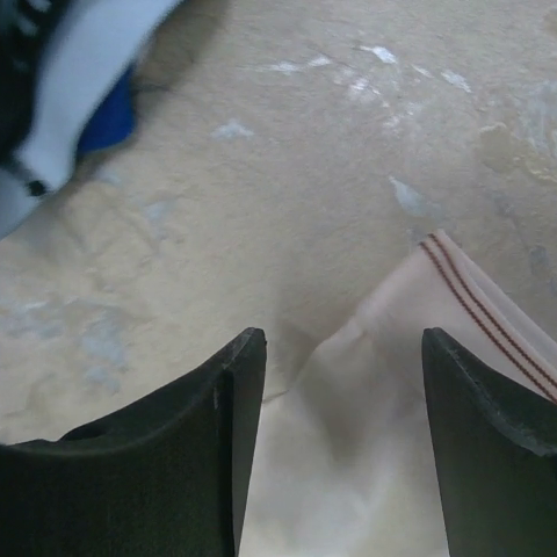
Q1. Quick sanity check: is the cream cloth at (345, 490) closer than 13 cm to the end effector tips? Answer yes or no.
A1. Yes

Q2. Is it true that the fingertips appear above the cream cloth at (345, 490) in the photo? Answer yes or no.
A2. Yes

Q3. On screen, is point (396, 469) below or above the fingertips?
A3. Below

